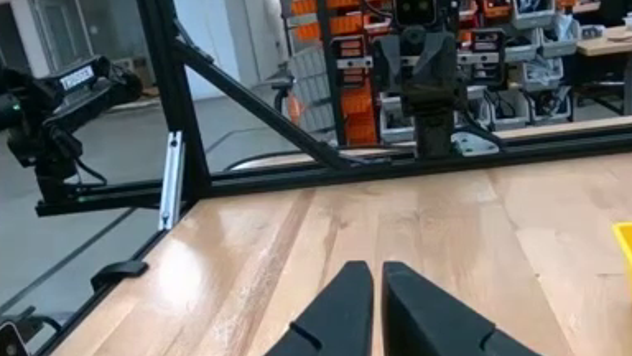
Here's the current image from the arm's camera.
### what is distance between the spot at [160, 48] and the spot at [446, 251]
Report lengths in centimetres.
47.5

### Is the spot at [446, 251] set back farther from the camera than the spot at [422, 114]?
no

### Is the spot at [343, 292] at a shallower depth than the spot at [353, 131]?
yes

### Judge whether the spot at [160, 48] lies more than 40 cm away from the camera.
yes

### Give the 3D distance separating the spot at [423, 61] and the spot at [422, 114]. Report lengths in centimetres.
20.8

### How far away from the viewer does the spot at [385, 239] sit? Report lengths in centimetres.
57.2

